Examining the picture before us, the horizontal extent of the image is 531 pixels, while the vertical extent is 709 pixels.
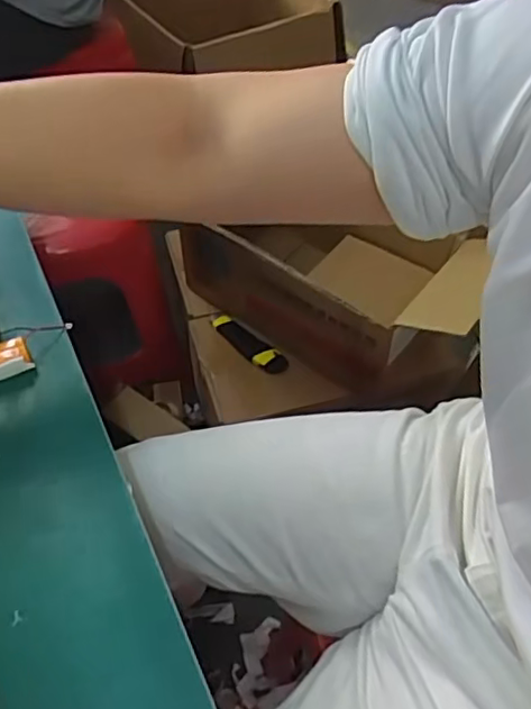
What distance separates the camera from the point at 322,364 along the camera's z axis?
1.01 m

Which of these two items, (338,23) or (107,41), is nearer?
(107,41)

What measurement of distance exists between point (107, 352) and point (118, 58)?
2.359 ft

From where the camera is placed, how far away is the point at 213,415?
1.05m

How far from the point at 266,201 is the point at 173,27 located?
161.1 centimetres

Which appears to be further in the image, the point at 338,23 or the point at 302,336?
the point at 338,23

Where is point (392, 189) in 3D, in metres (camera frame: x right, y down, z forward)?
(0.069, -0.090, 0.362)

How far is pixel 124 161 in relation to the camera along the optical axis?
1.302 feet

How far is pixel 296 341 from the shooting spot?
3.357 feet

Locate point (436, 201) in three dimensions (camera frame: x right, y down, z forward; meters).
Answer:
(0.093, -0.084, 0.364)

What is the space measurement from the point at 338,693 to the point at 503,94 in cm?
46.8

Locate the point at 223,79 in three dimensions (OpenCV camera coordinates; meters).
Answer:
(-0.026, -0.169, 0.405)

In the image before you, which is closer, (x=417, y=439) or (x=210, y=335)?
(x=417, y=439)

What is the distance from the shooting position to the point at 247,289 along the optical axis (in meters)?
1.05

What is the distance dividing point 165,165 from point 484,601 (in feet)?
1.24

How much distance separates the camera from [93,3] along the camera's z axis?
4.581 ft

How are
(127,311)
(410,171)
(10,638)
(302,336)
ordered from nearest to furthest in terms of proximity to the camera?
(410,171), (10,638), (302,336), (127,311)

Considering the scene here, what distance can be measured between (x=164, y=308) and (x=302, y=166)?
2.757 feet

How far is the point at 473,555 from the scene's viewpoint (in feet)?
1.66

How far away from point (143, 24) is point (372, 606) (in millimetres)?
1569

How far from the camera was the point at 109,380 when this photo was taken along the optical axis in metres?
1.26

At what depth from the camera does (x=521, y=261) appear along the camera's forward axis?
321 millimetres

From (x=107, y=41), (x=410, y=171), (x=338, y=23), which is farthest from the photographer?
(x=338, y=23)
